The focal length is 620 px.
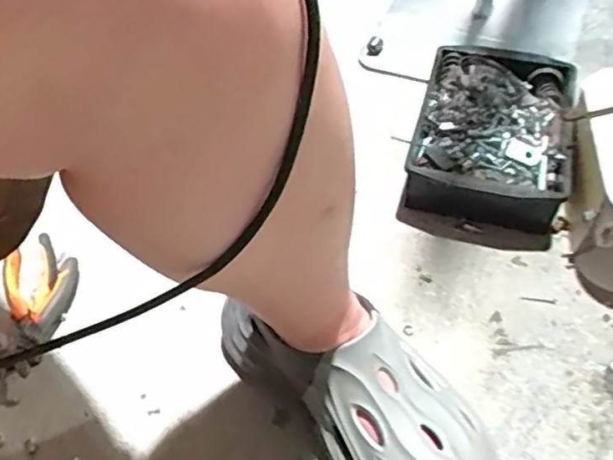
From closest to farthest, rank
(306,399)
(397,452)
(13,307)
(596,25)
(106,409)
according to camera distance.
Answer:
1. (397,452)
2. (306,399)
3. (106,409)
4. (13,307)
5. (596,25)

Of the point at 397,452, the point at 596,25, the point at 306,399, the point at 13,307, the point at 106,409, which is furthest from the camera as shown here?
the point at 596,25

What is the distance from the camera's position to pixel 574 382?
1.927 ft

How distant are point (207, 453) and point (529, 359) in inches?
12.56

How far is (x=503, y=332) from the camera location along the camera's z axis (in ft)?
2.050

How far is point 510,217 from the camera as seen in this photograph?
685mm

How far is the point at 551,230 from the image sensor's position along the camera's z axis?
0.692 m

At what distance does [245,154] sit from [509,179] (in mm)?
506

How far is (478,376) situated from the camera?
59.5 cm

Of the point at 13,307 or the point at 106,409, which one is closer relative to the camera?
the point at 106,409

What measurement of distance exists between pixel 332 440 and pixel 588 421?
0.788 feet

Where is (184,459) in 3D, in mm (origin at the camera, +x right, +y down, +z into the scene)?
(-109, 205, 551)

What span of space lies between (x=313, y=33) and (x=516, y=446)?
0.459 metres

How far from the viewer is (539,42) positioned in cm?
98.3

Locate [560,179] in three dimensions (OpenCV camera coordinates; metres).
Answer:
(0.280, -0.056, 0.680)

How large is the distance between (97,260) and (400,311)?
346 mm

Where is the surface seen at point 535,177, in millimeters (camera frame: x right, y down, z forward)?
(257, -59, 692)

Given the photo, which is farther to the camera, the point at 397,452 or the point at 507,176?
the point at 507,176

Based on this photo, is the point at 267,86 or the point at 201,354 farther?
the point at 201,354

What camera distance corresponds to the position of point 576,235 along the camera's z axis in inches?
26.90

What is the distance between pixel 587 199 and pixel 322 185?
0.417m

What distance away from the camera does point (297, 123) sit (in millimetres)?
245

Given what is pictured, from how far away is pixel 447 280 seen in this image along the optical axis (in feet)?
2.175
